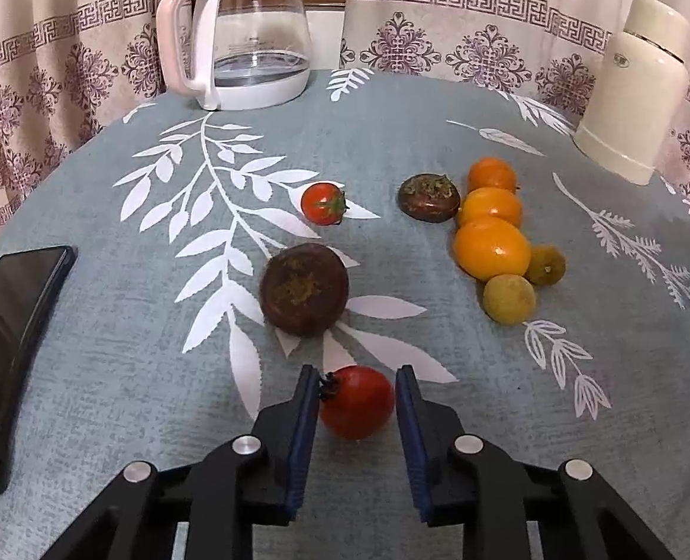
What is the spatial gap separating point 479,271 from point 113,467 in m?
0.200

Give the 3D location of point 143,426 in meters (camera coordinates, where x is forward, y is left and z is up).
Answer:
(0.126, 0.084, -0.060)

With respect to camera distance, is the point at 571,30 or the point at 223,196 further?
the point at 571,30

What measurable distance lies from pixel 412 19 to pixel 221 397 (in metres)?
0.588

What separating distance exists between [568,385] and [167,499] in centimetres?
17.5

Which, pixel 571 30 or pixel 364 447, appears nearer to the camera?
pixel 364 447

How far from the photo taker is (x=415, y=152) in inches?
11.82

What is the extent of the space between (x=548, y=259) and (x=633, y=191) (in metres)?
0.269

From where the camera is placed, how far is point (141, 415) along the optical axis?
0.129 meters

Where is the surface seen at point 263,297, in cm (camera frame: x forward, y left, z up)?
(16.3, 3.7, -0.8)

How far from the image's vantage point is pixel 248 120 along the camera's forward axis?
0.339 meters

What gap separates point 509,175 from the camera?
0.232 metres

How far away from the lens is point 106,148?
11.22 inches

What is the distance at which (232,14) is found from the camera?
0.302 meters

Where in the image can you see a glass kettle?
(246,29)

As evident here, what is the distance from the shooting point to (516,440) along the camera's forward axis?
13.3 cm

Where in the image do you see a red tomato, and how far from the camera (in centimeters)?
(357, 402), 11.4 centimeters

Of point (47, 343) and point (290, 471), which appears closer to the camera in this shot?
point (290, 471)

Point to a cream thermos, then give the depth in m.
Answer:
(637,88), 0.277 m

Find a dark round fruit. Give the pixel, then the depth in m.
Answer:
(305, 298), 0.159 m

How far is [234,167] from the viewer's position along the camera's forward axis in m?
0.267

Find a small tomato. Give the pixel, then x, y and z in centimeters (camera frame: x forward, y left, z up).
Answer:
(323, 202), at (21.4, 1.3, 4.6)
